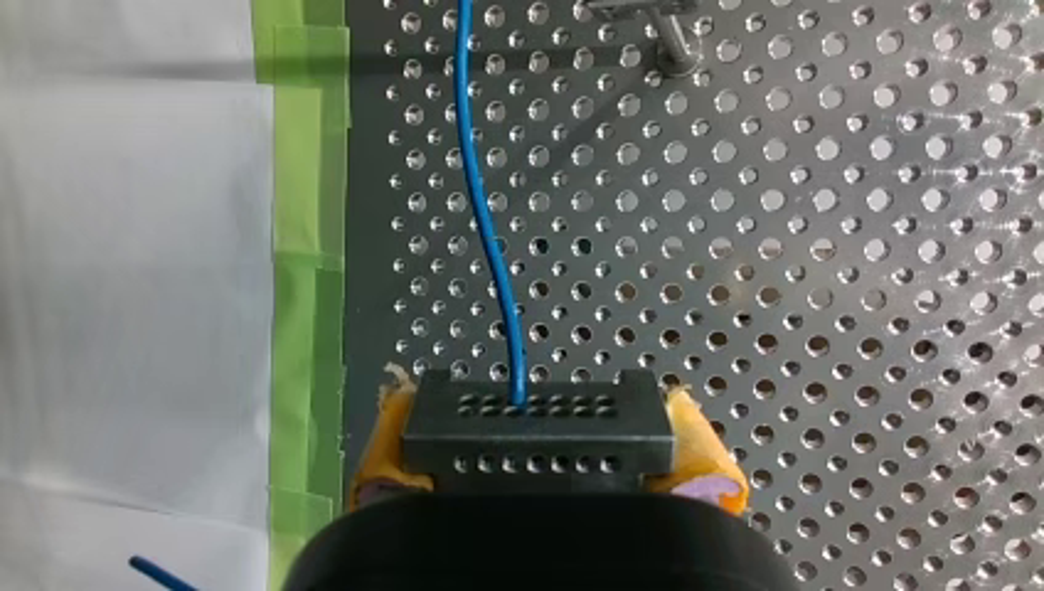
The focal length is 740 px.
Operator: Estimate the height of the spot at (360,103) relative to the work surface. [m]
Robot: It's 0.000 m up.
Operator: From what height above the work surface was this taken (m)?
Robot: It's 0.328 m up.
